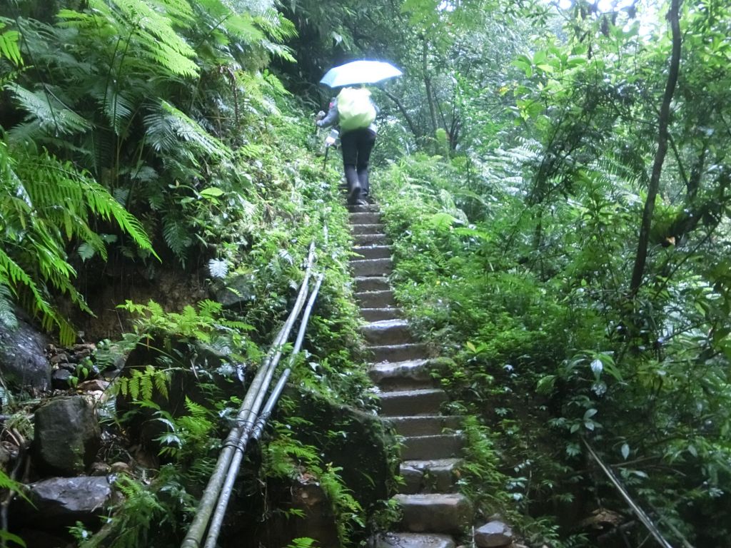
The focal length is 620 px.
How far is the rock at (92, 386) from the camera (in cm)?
364.8
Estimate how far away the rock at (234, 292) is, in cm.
462.1
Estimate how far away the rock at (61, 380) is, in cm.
362.1
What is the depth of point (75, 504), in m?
2.57
